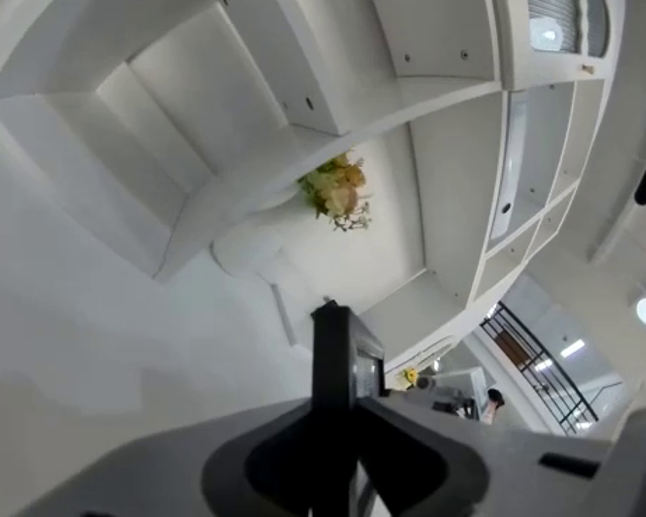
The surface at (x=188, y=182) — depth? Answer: roughly 36.2 centimeters
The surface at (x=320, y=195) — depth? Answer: roughly 35.6 centimeters
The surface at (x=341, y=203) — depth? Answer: roughly 36.2 centimeters
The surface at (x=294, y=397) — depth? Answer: roughly 30.0 centimeters
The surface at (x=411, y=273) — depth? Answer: roughly 82.1 centimeters
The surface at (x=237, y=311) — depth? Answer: roughly 33.1 centimeters
